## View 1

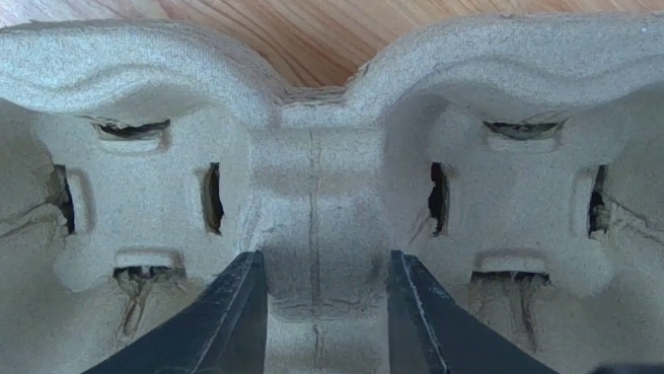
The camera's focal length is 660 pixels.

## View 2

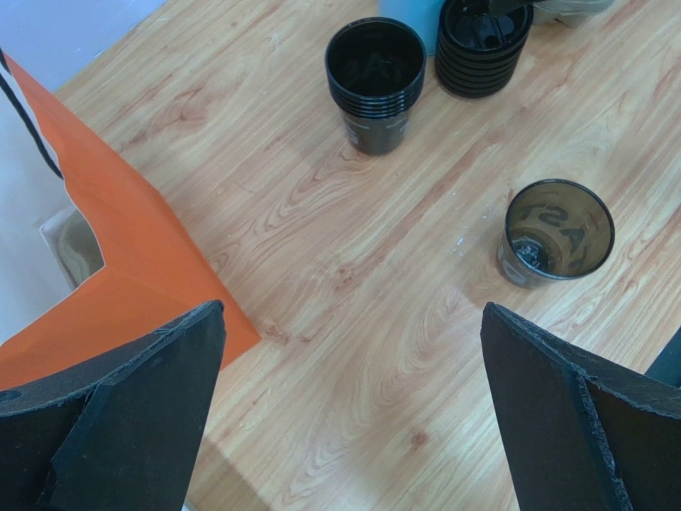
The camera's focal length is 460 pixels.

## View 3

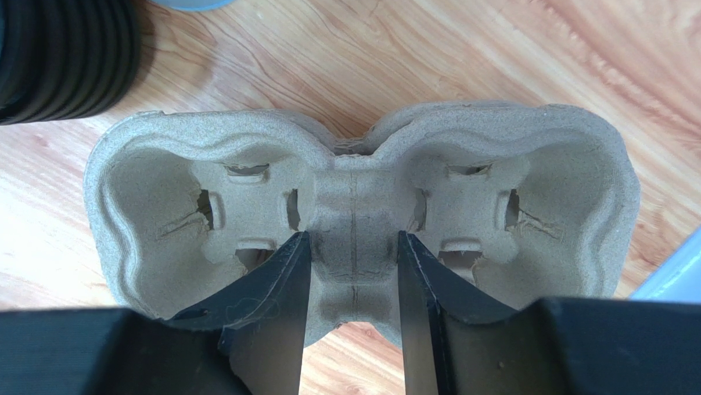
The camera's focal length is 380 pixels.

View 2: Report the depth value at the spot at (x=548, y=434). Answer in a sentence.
The camera is separated from the spot at (x=548, y=434) by 9.6 centimeters.
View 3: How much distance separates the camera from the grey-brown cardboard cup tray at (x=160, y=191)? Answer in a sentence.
From where the picture was taken, the grey-brown cardboard cup tray at (x=160, y=191) is about 16.6 centimeters away.
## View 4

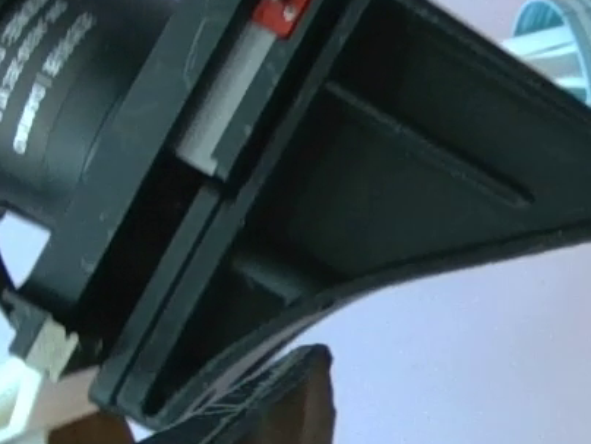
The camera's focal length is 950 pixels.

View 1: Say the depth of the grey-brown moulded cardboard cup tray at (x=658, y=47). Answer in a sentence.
The distance from the camera to the grey-brown moulded cardboard cup tray at (x=658, y=47) is 13.3 centimeters.
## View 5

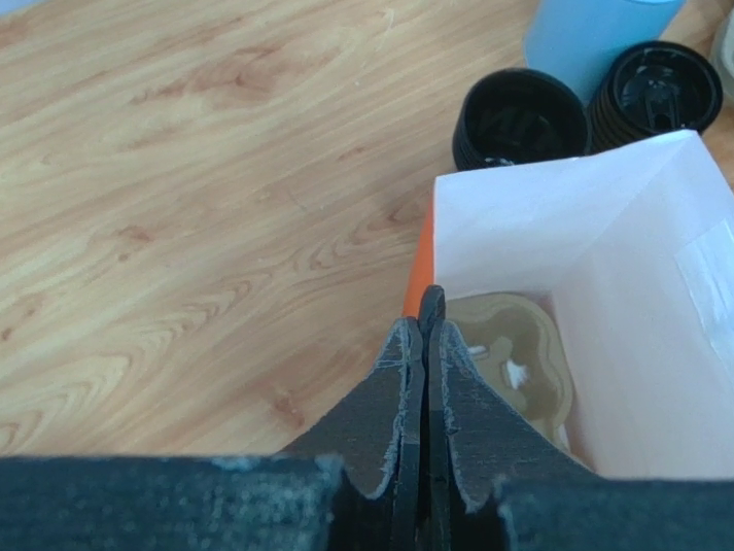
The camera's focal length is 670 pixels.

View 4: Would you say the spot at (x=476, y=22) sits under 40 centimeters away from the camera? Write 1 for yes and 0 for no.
0
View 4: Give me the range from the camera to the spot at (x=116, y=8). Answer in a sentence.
The camera sees the spot at (x=116, y=8) at a depth of 20.3 centimeters.
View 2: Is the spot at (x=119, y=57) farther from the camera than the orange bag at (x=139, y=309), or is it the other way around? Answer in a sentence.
Between the spot at (x=119, y=57) and the orange bag at (x=139, y=309), the one lying at greater depth is the spot at (x=119, y=57).
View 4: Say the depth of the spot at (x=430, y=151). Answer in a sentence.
The camera depth at the spot at (x=430, y=151) is 19.1 centimeters.
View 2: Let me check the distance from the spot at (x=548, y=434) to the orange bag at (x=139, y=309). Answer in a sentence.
Measured point to point, the spot at (x=548, y=434) and the orange bag at (x=139, y=309) are 21.1 centimeters apart.
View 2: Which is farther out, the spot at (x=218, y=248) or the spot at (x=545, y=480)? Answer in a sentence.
Of the spot at (x=218, y=248) and the spot at (x=545, y=480), the one with the larger depth is the spot at (x=218, y=248).
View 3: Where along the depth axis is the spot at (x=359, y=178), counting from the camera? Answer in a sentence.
The z-distance from the camera to the spot at (x=359, y=178) is 13.9 centimeters.
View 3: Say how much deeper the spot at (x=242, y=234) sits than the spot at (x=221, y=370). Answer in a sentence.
From the camera, the spot at (x=242, y=234) is more distant than the spot at (x=221, y=370) by 14.1 centimeters.
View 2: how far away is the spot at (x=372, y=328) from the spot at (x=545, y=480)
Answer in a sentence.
The distance of the spot at (x=545, y=480) from the spot at (x=372, y=328) is about 35.9 centimeters.
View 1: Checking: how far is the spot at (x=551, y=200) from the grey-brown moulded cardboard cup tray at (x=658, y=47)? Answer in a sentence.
Taking depth into account, the spot at (x=551, y=200) and the grey-brown moulded cardboard cup tray at (x=658, y=47) are 6.2 centimeters apart.
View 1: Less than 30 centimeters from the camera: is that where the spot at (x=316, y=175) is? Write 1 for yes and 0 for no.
1
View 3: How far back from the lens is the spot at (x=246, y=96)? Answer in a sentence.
From where the picture was taken, the spot at (x=246, y=96) is about 23.7 centimeters away.
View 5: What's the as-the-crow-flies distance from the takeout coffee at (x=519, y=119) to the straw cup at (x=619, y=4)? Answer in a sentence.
The distance of the takeout coffee at (x=519, y=119) from the straw cup at (x=619, y=4) is about 11.3 centimeters.
